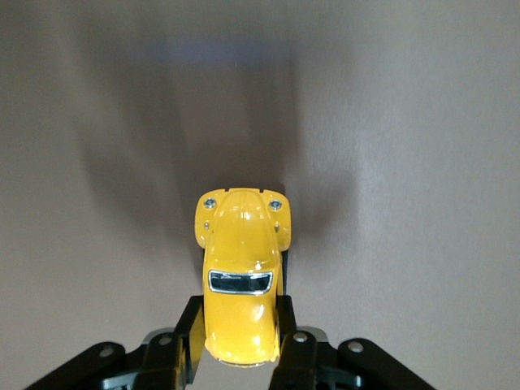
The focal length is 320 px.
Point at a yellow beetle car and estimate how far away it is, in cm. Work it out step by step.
Position in the image: (242, 223)
Opposite edges: (242, 188), (242, 366)
Size in pixels = 366 - 188 = 178 px
True size ≈ 8.1 cm
Distance from the camera = focal length · true size / size in pixels = 320 · 8.1 / 178 = 14.6 cm
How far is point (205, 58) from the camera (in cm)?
14.4
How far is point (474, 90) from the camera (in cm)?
13.4
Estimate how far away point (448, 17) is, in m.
0.127
